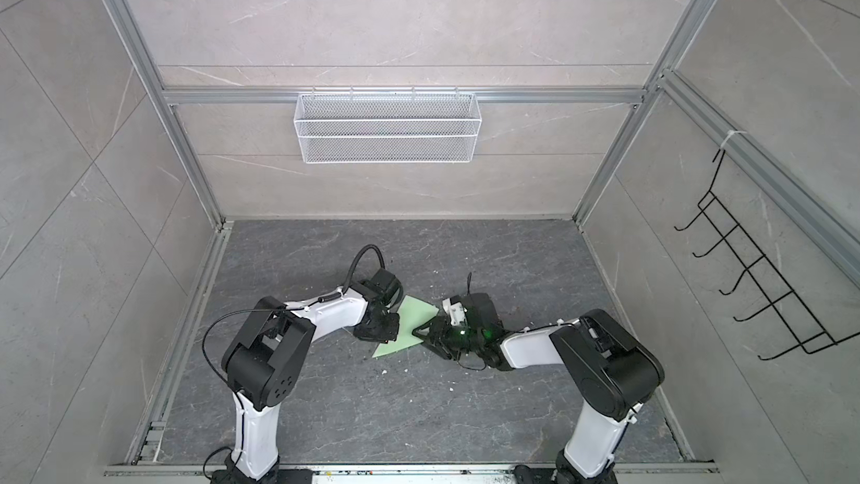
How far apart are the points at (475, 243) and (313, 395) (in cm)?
64.4
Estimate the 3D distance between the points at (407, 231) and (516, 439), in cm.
64.2
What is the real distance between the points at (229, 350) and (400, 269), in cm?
64.2
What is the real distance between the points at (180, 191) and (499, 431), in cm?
102.3
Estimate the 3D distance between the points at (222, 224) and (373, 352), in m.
0.69
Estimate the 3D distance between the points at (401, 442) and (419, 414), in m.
0.07
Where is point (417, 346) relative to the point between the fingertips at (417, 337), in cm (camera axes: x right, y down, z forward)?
0.0, 2.3, 0.2
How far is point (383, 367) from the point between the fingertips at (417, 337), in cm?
11.2
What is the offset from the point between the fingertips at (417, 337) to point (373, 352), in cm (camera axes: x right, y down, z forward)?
-10.9, 3.7, -0.8
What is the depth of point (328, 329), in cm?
61.7
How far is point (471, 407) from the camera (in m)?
0.86
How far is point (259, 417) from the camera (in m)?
0.55
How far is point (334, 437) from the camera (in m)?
0.82
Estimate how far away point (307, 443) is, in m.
0.81
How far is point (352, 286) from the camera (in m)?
0.72
